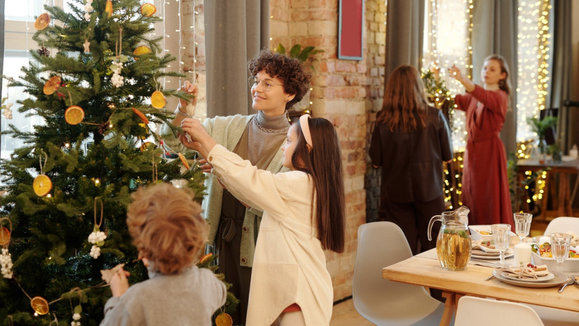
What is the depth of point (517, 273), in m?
2.215
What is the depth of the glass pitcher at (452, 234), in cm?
235.9
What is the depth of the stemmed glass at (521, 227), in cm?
255.3
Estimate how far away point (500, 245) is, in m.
2.441
